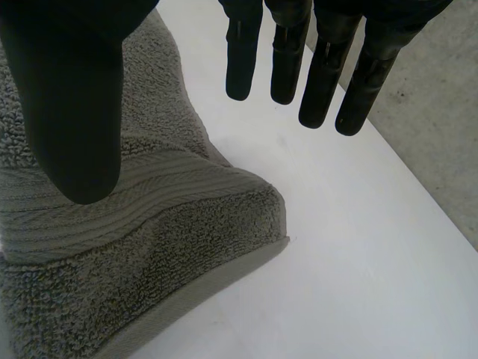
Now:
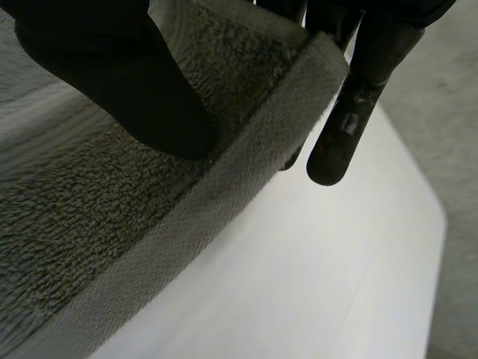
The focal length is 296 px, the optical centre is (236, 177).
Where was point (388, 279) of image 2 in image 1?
out of view
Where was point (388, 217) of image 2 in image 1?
[465, 327]
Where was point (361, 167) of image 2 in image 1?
[424, 270]
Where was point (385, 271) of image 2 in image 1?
out of view
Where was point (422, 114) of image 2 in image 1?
[474, 197]
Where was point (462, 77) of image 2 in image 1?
out of view
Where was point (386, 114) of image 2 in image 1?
[433, 196]
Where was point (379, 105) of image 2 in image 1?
[424, 187]
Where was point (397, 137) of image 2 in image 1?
[449, 221]
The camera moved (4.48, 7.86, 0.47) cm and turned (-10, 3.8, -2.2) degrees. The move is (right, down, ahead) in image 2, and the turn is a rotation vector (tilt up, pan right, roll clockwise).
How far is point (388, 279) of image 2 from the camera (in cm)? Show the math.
Match in image 1: out of view, so can't triangulate
Depth by eye ~ 36.6 cm
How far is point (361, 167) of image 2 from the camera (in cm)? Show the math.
Match in image 1: (424, 270)
Lens distortion: small
With the camera's turn undone = (424, 270) rotated by (10, -3.8, 2.2) degrees = (389, 219)
Parallax in y = 219 - 167 = 52 px
Pixels from centre = 219 - 177 = 42 px
Depth = (focal length * move down - pixels from centre * move ahead) / parallax = (296 * 7.86 - 42 * 0.47) / 52 = (2326.56 - 19.74) / 52 = 2306.82 / 52 = 44.4 cm
